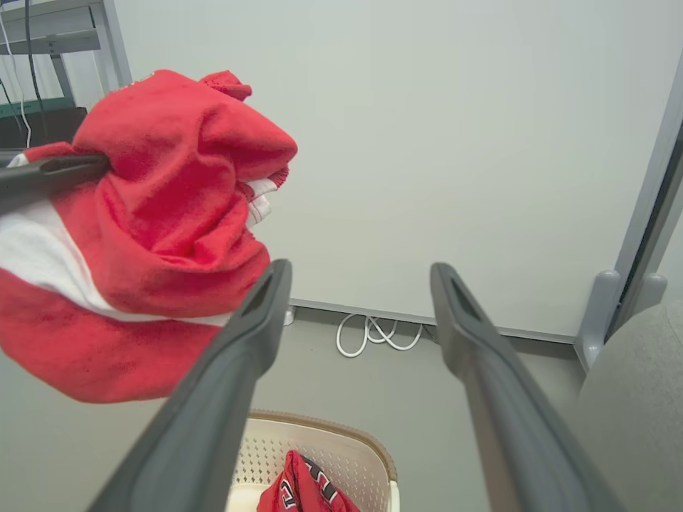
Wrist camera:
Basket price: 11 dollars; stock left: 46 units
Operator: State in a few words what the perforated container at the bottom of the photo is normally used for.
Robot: Holding laundry
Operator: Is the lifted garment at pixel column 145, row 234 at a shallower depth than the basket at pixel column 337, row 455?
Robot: yep
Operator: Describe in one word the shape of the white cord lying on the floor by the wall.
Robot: Looped
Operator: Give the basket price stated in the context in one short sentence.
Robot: The basket price is 11 dollars.
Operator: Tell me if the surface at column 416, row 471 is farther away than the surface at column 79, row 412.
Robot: nope
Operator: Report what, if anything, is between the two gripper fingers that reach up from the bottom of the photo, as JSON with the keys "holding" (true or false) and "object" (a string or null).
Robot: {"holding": false, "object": null}
